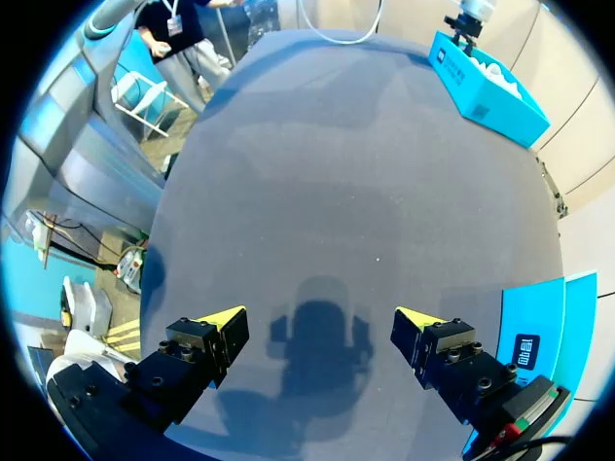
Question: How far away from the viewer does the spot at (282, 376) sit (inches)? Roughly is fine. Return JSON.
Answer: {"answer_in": 9}

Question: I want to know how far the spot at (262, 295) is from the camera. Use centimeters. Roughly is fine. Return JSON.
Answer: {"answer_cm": 26}

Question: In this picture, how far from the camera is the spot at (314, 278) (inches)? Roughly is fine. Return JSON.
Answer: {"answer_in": 10}

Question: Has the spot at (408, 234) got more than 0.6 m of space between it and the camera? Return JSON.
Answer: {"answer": false}

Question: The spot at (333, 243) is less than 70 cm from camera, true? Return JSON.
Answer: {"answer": true}

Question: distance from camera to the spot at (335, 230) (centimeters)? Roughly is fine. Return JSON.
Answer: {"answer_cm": 28}

